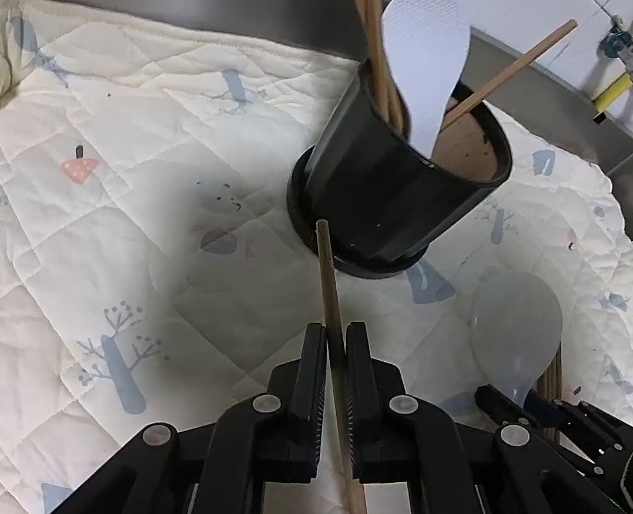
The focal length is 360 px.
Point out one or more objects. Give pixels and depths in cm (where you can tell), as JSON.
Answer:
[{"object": "brown wooden chopstick", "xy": [332, 300]}, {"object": "quilted mat", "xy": [44, 194], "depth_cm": 18.6}]

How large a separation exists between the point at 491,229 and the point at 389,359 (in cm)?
17.1

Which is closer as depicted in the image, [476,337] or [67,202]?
[67,202]

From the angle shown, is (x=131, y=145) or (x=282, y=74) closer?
(x=131, y=145)

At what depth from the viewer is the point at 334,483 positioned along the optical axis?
179 mm

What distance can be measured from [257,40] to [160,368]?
0.24m

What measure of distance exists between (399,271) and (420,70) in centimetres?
13.6

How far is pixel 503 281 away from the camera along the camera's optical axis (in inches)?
11.24

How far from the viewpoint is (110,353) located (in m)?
0.17

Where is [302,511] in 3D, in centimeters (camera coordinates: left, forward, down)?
(1.0, 16.6, 14.3)

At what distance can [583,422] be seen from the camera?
178mm

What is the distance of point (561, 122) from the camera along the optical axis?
0.36 meters

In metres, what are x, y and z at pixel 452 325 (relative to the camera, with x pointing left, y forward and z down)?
(-0.100, 0.252, 0.052)

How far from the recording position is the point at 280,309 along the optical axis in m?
0.21

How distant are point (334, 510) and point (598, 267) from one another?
416mm

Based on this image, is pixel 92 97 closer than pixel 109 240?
No

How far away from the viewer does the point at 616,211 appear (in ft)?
1.36

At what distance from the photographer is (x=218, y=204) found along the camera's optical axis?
0.750 feet
